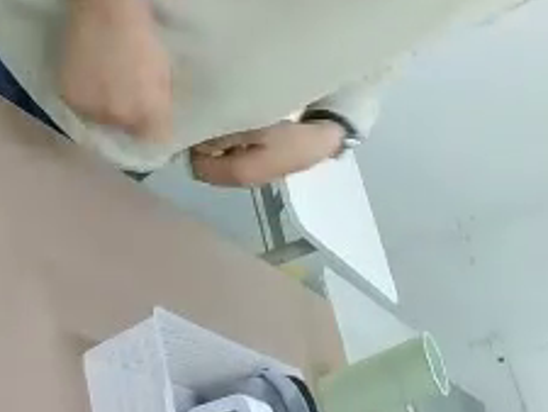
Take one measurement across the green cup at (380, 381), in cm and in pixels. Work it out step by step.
Real size ≈ 7.5 cm
Edge pixels: (372, 356), (391, 411)
Size in pixels = sqrt((391 - 372)^2 + (411 - 356)^2) = 58 px
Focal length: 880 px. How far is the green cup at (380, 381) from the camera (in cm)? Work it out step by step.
Distance from the camera = focal length * real size / size in pixels = 880 * 7.5 / 58 = 113.8 cm
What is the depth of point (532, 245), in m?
3.991
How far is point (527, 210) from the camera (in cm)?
405.2
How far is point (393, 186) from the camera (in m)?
3.942
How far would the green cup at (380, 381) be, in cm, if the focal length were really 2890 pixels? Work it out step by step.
Distance from the camera = focal length * real size / size in pixels = 2890 * 7.5 / 58 = 373.7 cm
